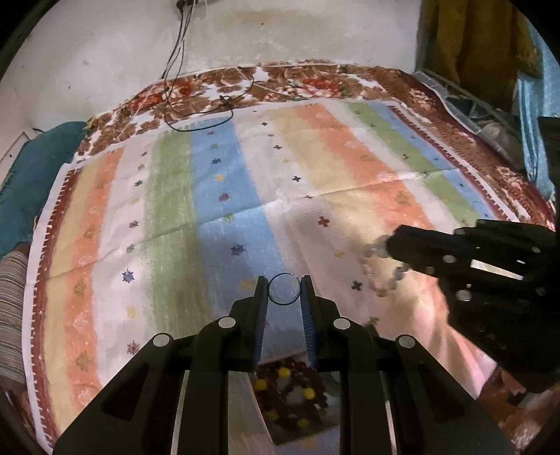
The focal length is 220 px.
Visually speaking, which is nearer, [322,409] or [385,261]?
[322,409]

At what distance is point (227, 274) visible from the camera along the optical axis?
298mm

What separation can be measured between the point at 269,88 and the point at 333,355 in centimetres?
82.2

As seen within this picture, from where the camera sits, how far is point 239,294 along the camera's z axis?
0.281 m

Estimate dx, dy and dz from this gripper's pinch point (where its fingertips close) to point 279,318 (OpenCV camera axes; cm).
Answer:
(-0.5, 7.9, 13.4)

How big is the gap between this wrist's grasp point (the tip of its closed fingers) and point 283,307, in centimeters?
15.8

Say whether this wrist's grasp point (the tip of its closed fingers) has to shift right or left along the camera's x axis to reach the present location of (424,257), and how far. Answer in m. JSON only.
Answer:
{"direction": "right", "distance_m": 0.082}

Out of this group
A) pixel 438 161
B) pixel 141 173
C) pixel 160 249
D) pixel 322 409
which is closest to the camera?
pixel 322 409

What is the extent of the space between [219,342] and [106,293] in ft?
1.087

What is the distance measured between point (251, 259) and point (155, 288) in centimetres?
15.6

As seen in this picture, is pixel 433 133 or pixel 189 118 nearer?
pixel 189 118

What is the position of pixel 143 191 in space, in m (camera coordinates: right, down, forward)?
(-0.299, -0.084, 0.385)

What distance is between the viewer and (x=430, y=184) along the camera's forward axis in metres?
0.429

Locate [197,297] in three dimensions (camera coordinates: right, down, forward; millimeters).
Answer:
(-120, 93, 272)

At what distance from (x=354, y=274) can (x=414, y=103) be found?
3.114ft

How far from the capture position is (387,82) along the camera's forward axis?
2.481 feet

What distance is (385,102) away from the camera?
704 mm

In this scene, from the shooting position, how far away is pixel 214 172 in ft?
1.371

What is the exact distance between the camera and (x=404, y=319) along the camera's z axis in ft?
0.828

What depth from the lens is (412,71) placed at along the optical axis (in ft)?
2.775

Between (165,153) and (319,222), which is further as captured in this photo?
(165,153)

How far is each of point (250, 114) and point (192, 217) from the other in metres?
0.397

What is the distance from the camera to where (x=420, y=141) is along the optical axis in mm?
565

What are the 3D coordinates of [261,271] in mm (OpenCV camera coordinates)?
(-31, 57, 302)

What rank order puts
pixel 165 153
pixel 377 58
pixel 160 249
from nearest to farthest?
pixel 160 249 < pixel 165 153 < pixel 377 58

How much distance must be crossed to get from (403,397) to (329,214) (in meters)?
0.325

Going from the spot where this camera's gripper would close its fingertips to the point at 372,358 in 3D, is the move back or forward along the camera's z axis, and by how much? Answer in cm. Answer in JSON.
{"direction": "back", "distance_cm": 7.2}
